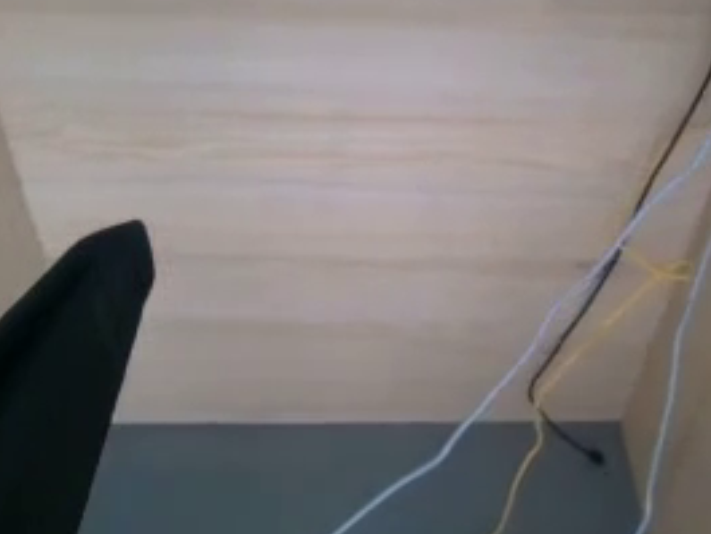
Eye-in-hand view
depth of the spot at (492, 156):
0.941 m
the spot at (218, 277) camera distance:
1.074 m
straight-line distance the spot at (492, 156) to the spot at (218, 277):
0.361 m
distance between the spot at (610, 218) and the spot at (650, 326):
0.202 m
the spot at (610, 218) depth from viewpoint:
0.991 m
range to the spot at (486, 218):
0.999 m
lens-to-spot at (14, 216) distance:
0.949 m
